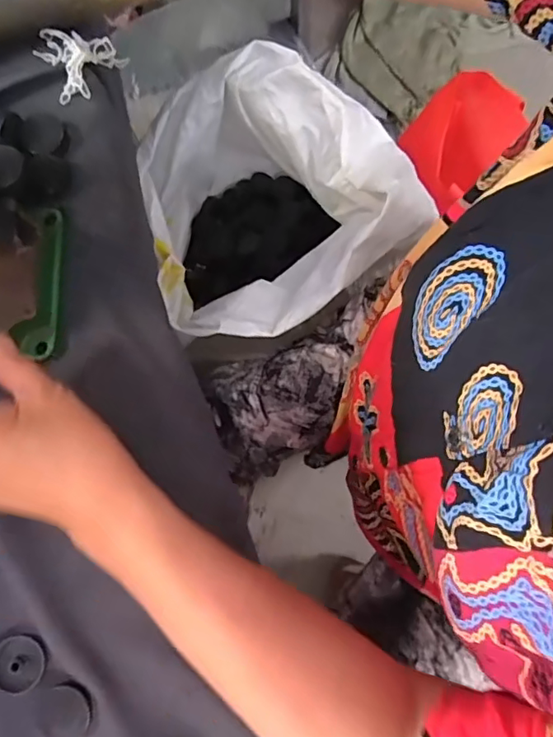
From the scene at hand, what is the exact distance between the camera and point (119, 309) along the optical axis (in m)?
0.38

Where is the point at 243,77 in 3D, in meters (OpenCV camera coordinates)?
(-0.034, -0.299, 0.535)

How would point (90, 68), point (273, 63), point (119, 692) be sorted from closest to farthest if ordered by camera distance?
point (119, 692), point (90, 68), point (273, 63)

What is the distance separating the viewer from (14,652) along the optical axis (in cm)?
35.5

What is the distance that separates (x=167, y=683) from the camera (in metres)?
0.35

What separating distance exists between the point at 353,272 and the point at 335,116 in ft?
0.62

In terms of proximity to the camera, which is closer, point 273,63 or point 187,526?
point 187,526

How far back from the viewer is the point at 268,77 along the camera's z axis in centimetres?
53.5

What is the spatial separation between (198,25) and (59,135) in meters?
0.64

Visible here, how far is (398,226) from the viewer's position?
0.47 m

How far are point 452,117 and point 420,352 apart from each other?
0.49 m

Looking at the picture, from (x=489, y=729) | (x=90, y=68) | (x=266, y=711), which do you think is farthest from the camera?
(x=90, y=68)

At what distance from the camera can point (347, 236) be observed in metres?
0.47

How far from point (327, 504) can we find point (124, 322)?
0.56 meters

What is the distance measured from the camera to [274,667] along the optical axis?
10.87 inches

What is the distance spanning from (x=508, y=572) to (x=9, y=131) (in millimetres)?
445

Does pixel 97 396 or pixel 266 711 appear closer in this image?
pixel 266 711

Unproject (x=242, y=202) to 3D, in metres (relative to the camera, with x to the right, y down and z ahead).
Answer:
(-0.044, -0.220, 0.693)

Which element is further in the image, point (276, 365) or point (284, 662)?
point (276, 365)

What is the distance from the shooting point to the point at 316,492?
85.2 cm

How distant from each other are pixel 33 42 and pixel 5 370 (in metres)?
0.30

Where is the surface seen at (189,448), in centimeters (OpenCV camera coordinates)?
(-5.9, 5.3, 36.3)

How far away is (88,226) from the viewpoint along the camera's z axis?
39.7cm
